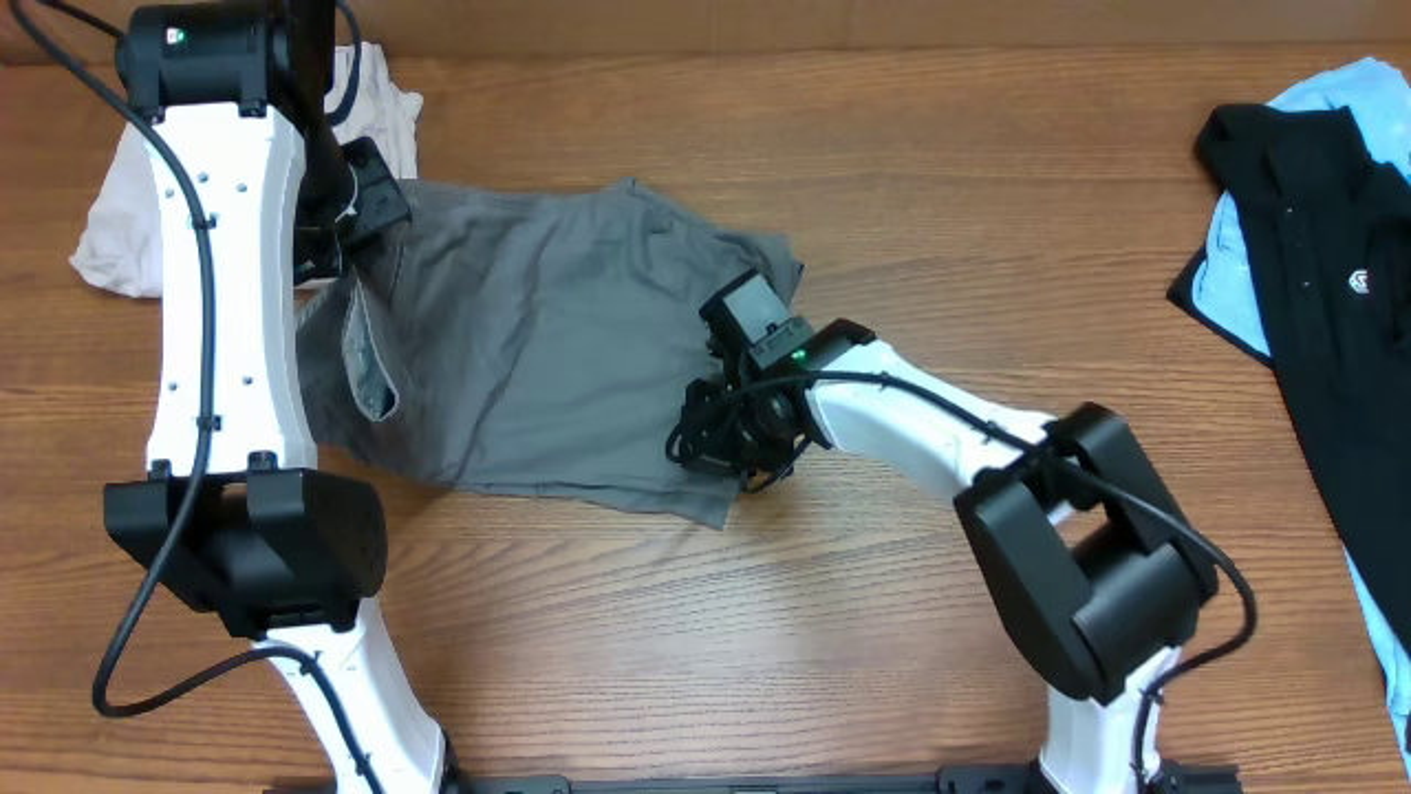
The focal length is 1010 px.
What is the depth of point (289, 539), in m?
0.46
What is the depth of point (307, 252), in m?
0.65
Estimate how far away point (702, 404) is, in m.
0.82
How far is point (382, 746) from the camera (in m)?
0.62
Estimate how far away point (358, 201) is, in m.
0.65
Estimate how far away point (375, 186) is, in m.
0.67
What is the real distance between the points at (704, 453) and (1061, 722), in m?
0.33
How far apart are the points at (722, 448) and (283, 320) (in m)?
0.40
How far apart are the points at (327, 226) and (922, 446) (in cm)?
39.0
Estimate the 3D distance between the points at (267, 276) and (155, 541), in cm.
13.1
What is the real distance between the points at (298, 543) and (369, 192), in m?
0.28
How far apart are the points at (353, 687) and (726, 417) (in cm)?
35.1
